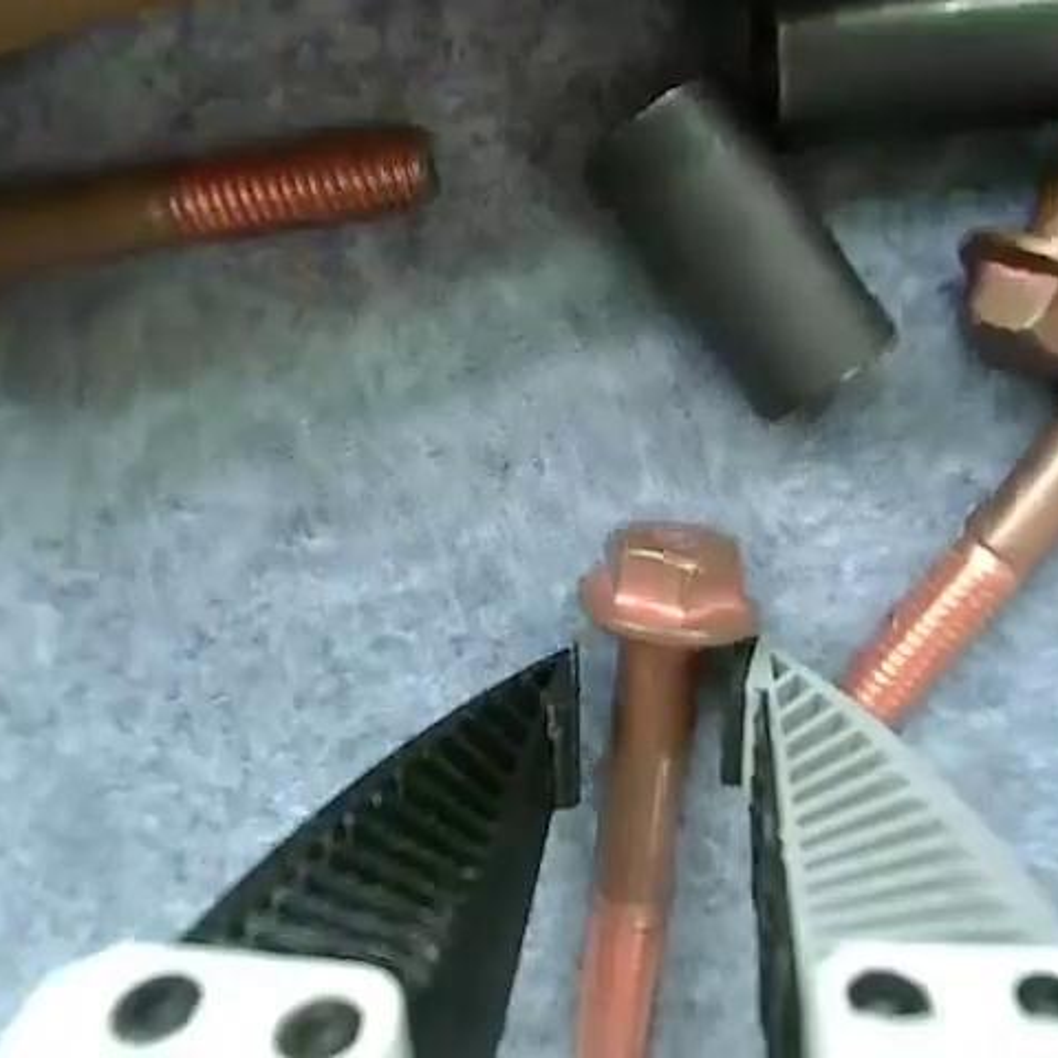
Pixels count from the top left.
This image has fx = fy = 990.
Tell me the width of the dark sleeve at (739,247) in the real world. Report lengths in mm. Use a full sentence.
The estimated width of the dark sleeve at (739,247) is 16 mm.

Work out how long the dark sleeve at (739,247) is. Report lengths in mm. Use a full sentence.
The true length of the dark sleeve at (739,247), not its pixel size, is 31 mm.

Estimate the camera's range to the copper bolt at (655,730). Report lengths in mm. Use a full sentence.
In this image, the depth of the copper bolt at (655,730) is roughly 110 mm.

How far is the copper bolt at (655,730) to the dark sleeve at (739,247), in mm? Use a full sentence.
distance from the copper bolt at (655,730) to the dark sleeve at (739,247) is roughly 52 mm

